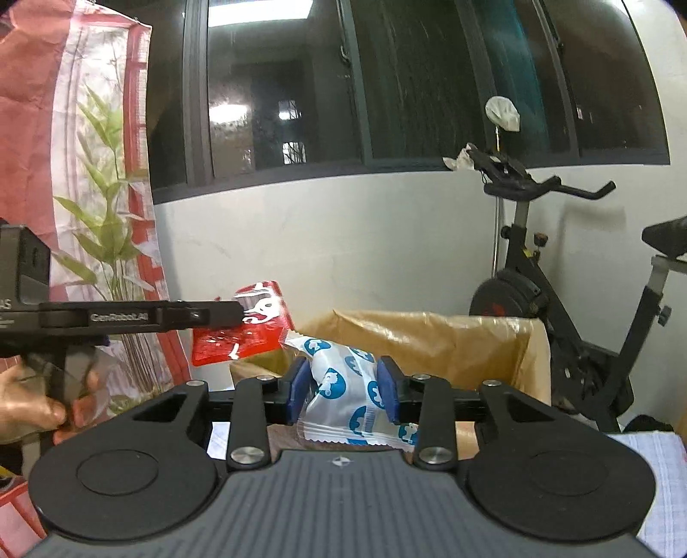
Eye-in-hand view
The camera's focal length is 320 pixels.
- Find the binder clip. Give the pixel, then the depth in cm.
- I can't answer that: there isn't a binder clip in the photo.
- How far does the camera sit from the surface at (x=109, y=187)? Use a full sentence.
- The depth of the surface at (x=109, y=187) is 71.0 centimetres.
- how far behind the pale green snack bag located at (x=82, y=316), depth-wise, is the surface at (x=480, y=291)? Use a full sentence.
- No pale green snack bag in view, so I can't say.
- Do you have the white-and-blue packet in sight? True or false?
- true
